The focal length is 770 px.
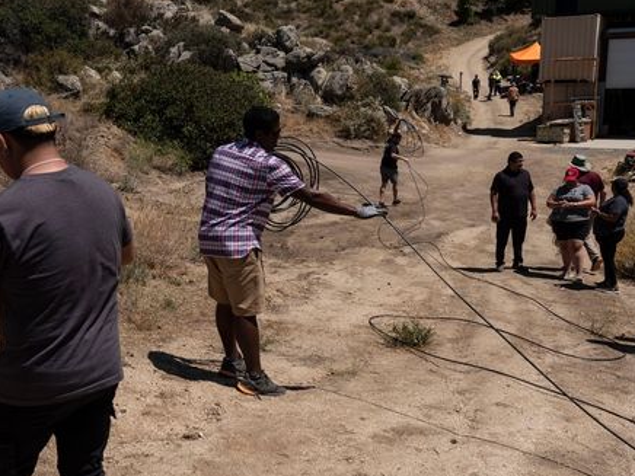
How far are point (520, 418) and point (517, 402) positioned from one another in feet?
1.11

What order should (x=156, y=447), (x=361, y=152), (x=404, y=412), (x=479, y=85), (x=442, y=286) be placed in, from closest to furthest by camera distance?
(x=156, y=447) → (x=404, y=412) → (x=442, y=286) → (x=361, y=152) → (x=479, y=85)

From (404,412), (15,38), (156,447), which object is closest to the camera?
(156,447)

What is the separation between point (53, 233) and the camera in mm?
2463

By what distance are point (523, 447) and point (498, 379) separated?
4.61 ft

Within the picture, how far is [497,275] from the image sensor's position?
1042 cm

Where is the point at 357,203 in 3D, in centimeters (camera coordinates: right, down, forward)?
(80, -70, 1536)

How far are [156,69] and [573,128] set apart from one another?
15562mm

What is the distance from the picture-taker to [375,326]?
7.66 m

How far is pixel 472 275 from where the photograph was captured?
1037cm

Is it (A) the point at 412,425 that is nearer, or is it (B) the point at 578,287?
(A) the point at 412,425

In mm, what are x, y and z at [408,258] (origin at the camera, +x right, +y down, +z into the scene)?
(1303, 291, 11025)

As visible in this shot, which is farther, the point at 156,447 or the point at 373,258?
the point at 373,258

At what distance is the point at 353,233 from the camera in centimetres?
1237

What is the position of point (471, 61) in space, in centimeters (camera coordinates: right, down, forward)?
(914, -1050, 4579)

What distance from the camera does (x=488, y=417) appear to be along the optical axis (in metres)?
5.55

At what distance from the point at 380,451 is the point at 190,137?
1310 centimetres

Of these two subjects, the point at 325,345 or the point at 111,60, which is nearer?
the point at 325,345

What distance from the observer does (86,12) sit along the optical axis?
108ft

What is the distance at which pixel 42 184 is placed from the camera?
8.12 ft

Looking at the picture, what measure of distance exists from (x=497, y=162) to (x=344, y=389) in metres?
17.6

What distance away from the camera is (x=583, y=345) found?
7610 millimetres

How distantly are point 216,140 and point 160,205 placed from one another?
14.7 feet
